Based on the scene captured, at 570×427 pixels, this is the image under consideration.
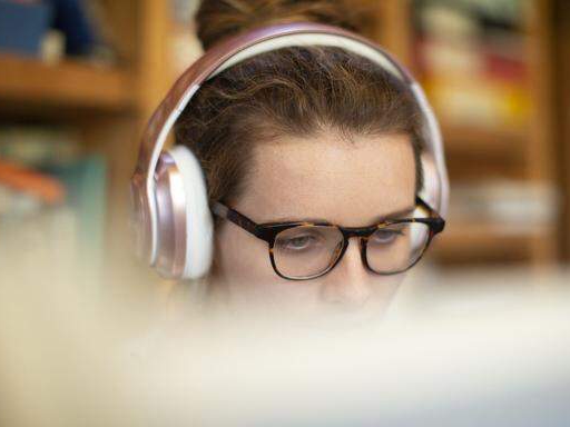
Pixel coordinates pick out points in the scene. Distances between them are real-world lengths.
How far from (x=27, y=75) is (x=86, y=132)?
0.24 meters

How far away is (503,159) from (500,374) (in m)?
1.98

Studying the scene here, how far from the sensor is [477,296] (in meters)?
1.65

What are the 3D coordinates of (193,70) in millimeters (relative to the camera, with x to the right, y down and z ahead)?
(-54, -84, 345)

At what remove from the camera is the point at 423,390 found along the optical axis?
204 millimetres

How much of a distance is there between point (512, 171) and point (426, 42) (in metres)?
0.67

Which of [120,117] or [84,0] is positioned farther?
[120,117]

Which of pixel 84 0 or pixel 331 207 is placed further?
pixel 84 0

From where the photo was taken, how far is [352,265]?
1.03ft

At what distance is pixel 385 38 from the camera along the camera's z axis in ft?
4.50

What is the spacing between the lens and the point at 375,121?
34 cm

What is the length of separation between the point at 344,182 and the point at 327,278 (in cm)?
5

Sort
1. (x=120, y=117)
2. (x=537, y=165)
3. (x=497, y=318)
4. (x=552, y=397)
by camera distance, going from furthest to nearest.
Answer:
(x=537, y=165)
(x=120, y=117)
(x=497, y=318)
(x=552, y=397)

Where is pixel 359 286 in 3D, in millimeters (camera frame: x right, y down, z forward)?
(41, 40, 316)

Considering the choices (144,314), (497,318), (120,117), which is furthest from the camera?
(120,117)

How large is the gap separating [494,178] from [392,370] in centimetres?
197

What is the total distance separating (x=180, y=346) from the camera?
9.2 inches

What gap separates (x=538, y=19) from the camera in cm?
192

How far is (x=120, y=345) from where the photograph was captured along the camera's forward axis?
0.75 feet

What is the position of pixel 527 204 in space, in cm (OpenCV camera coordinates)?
(78, -3, 185)

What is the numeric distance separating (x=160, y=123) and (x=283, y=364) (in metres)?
0.20

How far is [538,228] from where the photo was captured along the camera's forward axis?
1931mm

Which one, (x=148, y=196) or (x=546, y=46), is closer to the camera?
(x=148, y=196)
